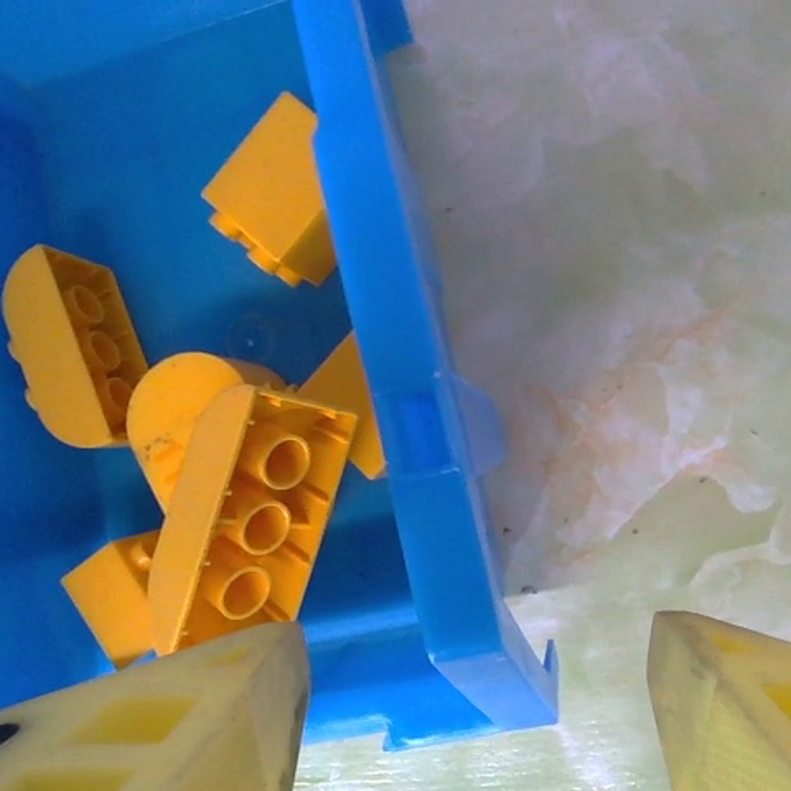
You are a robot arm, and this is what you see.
Input: For the next grasp on the yellow-orange lego at pixel 74,345, shift left or shift right?
Options: left | right
Output: left
Input: Homework: in the wrist camera image, how far above or below the gripper axis is the yellow-orange lego at pixel 74,345?
Output: 8 mm up
Input: Does the yellow lego at pixel 251,506 appear on the left or right relative to the tool tip?
Options: right | left
Output: left
